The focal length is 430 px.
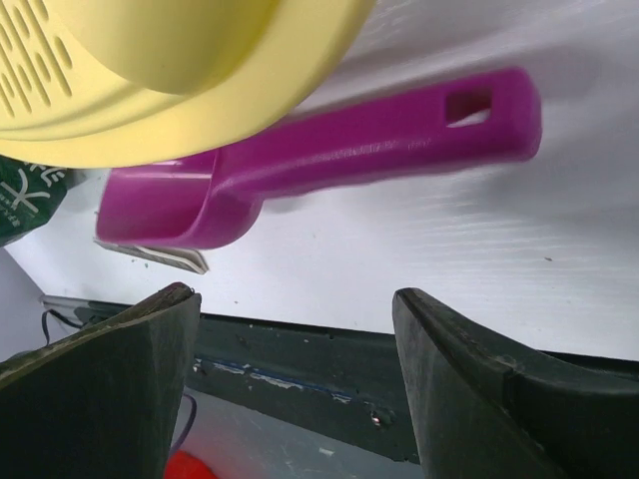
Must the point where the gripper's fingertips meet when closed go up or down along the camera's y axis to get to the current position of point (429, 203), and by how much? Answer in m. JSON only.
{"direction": "up", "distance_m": 0.032}

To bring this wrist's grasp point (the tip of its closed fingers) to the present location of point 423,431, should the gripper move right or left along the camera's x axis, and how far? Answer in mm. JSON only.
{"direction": "right", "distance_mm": 36}

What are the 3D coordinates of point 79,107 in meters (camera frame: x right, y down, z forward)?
(-0.056, -0.031, 0.097)

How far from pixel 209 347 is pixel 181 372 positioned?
306 millimetres

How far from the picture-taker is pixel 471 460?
83mm

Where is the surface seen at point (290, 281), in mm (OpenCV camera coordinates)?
(-19, 27, 271)

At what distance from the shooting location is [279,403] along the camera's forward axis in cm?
40.5

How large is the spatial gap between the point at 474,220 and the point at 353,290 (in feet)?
0.29

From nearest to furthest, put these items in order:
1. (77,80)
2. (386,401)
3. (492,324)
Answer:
1. (77,80)
2. (492,324)
3. (386,401)

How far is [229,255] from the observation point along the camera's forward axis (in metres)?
0.29

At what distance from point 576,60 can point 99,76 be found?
12.3 cm

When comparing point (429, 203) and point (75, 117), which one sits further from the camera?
point (429, 203)

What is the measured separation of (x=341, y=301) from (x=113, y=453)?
0.18 metres

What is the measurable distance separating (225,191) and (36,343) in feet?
2.61

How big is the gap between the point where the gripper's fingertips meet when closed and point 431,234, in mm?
71

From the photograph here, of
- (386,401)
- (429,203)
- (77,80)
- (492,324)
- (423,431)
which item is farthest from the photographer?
(386,401)

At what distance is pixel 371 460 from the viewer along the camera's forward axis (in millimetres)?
369

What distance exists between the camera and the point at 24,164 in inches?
11.63

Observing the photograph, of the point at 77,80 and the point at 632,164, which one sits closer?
the point at 77,80

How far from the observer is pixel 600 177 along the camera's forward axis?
137mm

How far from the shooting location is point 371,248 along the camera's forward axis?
0.697 feet

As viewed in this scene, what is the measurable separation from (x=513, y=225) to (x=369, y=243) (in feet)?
0.23

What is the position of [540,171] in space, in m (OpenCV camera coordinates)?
(0.073, -0.023, 0.145)

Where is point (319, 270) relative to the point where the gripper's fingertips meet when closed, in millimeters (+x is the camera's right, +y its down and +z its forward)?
(9, 0, 97)

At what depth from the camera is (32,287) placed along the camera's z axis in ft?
2.49

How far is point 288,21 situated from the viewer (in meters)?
0.06

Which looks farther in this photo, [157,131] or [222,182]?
[222,182]
